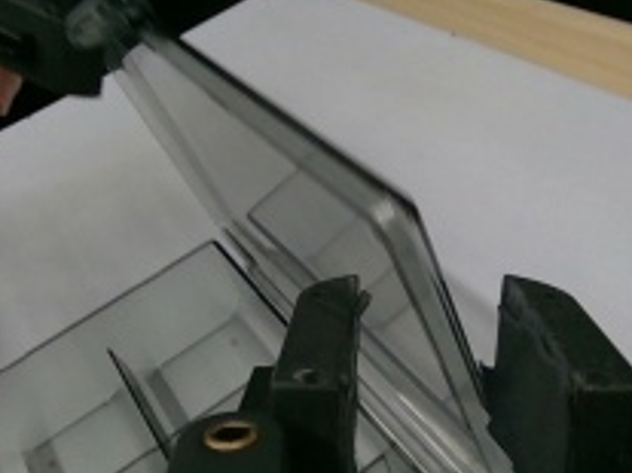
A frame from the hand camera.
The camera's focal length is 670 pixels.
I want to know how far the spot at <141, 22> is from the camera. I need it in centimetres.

approx. 21.3 centimetres

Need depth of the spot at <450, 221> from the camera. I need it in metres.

approx. 0.322 metres

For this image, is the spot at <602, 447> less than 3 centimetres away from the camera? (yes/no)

no

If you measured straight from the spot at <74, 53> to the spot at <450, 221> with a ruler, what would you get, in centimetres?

approx. 18.7 centimetres

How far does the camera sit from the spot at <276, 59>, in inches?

approx. 19.3 inches

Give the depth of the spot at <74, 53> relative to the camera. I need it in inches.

approx. 7.9 inches

